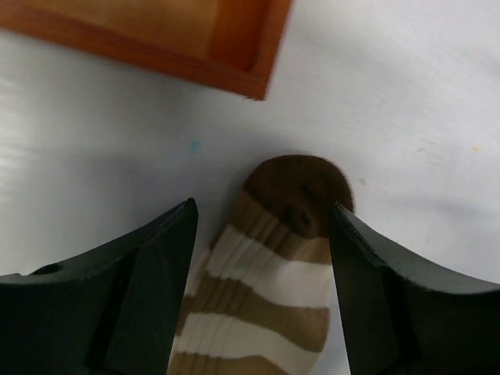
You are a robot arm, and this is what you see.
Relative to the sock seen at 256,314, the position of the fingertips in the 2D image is higher.
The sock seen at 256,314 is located 60 mm from the end effector's fingertips.
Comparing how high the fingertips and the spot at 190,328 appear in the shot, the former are higher.
